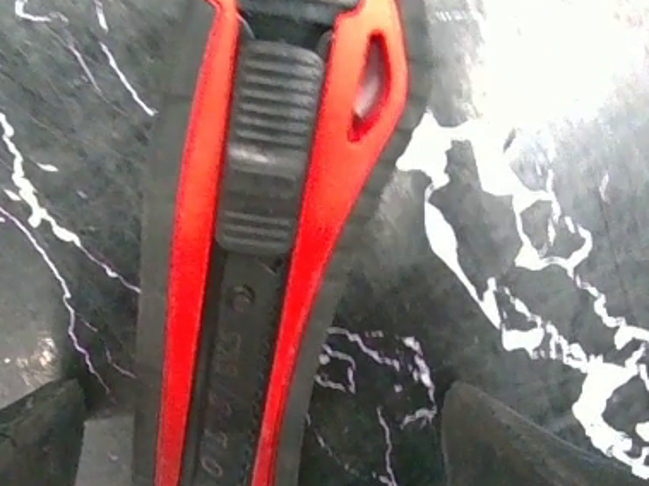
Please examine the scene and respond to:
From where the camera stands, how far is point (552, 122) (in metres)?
0.13

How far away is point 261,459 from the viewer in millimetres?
132

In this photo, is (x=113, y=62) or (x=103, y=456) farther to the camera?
(x=103, y=456)

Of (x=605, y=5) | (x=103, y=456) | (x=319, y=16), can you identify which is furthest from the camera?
(x=103, y=456)

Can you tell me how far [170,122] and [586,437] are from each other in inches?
4.22

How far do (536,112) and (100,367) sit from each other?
94 millimetres

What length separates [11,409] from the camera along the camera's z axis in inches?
4.61

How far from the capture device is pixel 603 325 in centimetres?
14.8

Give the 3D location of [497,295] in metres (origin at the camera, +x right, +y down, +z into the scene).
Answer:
(0.033, 0.010, 0.144)

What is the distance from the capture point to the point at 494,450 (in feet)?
0.37

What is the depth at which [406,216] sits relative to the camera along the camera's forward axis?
138 millimetres

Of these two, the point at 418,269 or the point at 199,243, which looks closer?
the point at 199,243

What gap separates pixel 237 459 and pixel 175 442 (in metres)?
0.01

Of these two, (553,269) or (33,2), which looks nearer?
(33,2)

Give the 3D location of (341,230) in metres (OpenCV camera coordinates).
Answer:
(0.003, -0.002, 0.119)

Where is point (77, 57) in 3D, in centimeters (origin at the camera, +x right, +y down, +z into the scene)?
(-4.1, -3.1, 12.4)

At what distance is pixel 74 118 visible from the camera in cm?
12.7

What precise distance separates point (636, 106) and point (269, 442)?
0.09 m

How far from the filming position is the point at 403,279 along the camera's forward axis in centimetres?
14.2

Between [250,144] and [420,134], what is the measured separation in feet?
0.12

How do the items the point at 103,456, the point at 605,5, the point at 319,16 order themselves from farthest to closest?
the point at 103,456
the point at 605,5
the point at 319,16

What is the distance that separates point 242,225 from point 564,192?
0.199 feet

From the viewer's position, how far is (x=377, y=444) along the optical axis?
15.3 cm
